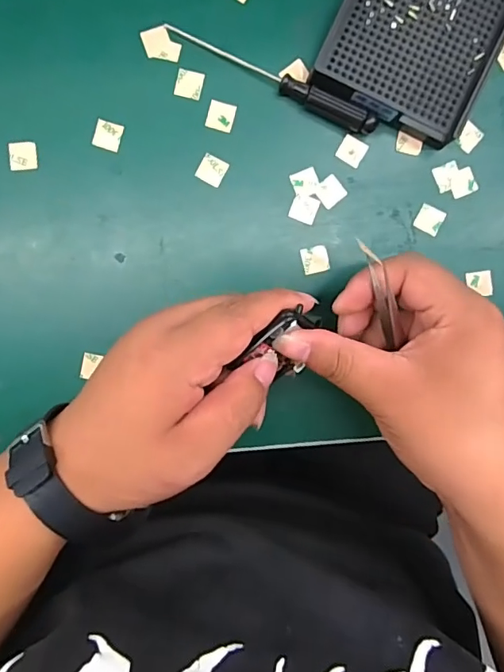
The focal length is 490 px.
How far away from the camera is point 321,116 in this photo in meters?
0.278

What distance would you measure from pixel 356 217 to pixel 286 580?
0.679ft

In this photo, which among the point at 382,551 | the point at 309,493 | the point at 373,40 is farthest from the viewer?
the point at 309,493

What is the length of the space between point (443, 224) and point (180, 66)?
0.597 feet

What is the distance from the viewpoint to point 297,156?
0.281 meters

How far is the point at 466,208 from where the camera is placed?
0.290m

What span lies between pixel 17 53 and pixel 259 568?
1.065 feet

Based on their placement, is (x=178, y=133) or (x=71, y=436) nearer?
(x=71, y=436)

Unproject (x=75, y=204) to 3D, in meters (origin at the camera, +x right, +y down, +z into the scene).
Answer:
(-0.104, -0.078, 0.281)

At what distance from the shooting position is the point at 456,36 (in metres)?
0.263

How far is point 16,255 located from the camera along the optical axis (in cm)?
28.2

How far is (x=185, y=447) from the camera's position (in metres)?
0.224

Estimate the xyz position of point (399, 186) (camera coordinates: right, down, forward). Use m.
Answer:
(0.089, -0.090, 0.287)

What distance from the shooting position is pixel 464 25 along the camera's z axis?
0.262m

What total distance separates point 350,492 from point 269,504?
0.068 metres

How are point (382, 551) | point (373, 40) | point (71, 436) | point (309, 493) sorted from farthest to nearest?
point (309, 493), point (382, 551), point (373, 40), point (71, 436)

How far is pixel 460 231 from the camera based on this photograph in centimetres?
29.1

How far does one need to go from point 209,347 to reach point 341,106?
0.158m

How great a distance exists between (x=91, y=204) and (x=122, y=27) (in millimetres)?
104

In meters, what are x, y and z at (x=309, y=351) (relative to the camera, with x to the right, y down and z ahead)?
(0.028, 0.007, 0.247)

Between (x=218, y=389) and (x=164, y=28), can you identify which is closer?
(x=218, y=389)

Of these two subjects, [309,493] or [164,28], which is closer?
[164,28]

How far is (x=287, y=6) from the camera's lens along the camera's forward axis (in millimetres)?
268
